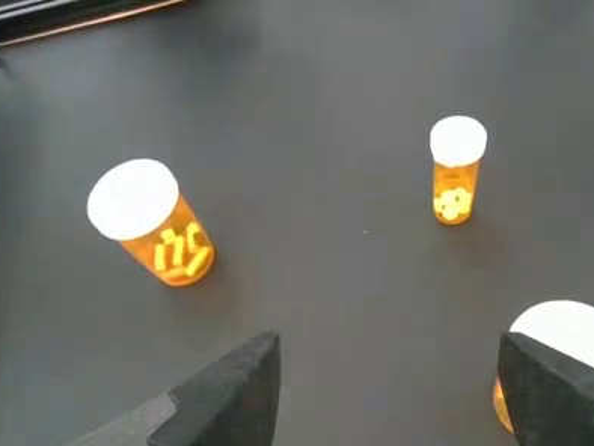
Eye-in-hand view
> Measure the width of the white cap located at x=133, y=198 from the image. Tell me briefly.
Best guess: 4.6cm.
